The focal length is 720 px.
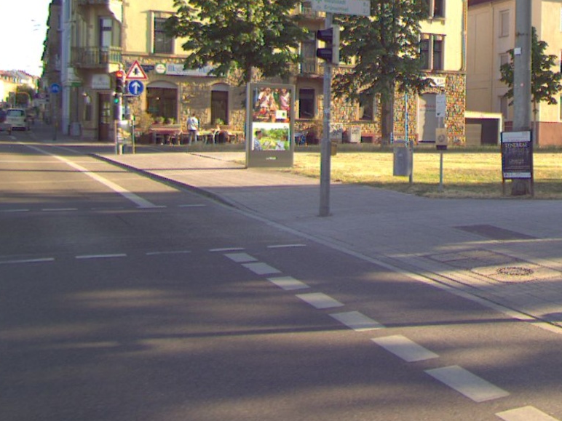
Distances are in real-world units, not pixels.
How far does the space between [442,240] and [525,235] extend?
1.21m

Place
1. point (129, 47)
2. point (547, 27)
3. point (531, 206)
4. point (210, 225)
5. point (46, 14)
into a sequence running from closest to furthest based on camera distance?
point (210, 225) < point (531, 206) < point (129, 47) < point (547, 27) < point (46, 14)

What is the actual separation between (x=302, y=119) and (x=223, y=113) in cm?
499

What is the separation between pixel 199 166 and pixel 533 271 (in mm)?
15209

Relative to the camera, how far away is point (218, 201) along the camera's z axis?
13.6 m

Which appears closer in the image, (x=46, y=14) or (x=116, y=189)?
(x=116, y=189)

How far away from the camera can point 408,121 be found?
48.1 metres

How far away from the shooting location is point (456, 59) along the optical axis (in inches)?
1912

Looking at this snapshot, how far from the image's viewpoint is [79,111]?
1868 inches

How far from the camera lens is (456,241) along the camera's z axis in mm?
9266

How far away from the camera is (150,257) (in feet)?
27.6

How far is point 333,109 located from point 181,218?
36099 mm

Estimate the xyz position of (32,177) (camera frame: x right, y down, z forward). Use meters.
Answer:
(-5.75, -0.82, 18.17)

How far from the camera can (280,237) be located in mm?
10012

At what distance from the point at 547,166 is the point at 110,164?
46.9ft

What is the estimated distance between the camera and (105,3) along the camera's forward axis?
137 ft

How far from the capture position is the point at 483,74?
57.5m

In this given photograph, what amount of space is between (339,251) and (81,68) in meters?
37.9

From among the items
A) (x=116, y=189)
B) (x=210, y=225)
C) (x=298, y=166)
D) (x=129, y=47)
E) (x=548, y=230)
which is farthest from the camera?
(x=129, y=47)

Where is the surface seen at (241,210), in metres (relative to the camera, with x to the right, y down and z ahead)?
(-0.64, -0.01, 12.72)

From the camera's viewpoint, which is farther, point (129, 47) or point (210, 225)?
point (129, 47)

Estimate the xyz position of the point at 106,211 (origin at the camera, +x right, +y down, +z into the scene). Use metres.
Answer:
(-2.73, -0.01, 12.23)

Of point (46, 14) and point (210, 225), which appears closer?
point (210, 225)
